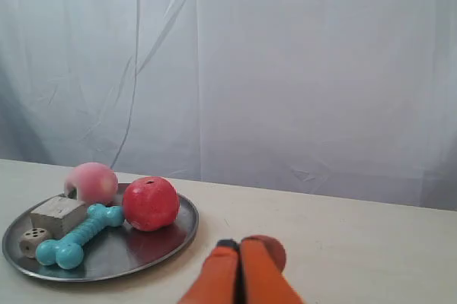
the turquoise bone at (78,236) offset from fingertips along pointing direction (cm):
33
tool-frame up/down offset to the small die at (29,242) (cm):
down 18
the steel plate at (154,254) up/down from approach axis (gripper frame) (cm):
down 21
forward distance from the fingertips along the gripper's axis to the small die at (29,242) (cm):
31
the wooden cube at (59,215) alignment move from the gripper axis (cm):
left 23 / down 16
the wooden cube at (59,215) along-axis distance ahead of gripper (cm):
34
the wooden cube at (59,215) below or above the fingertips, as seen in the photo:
above
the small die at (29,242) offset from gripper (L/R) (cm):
left 26
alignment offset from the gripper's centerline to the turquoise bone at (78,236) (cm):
left 21 / down 19
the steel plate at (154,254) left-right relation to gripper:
left
